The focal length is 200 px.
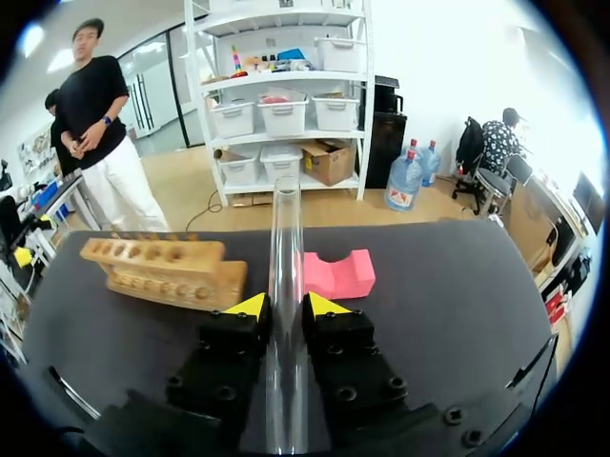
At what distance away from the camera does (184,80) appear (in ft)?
7.349

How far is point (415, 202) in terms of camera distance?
1.555 meters

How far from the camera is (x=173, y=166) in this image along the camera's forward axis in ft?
8.346

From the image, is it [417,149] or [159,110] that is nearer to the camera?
[417,149]

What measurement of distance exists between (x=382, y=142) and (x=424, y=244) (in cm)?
142.9

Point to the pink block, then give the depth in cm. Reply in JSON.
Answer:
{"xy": [338, 274], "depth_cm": 21.7}

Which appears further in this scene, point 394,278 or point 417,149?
point 417,149

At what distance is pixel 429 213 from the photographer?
1.431m

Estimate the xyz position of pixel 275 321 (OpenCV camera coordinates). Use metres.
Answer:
(-0.010, 0.060, 0.111)

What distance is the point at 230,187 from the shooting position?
5.105 feet

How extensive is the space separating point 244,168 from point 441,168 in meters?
2.106

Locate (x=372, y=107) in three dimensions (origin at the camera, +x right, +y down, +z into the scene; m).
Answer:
(0.521, -0.755, 1.097)

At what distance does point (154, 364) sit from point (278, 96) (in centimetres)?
123.7

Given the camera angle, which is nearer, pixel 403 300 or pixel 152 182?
pixel 403 300

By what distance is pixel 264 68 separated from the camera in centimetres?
101.4

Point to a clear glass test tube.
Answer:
(284, 238)

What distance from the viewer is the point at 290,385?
8.7 cm

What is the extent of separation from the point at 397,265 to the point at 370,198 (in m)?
1.483

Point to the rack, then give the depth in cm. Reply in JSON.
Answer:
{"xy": [164, 267], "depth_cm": 15.3}

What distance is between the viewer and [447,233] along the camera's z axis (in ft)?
0.901
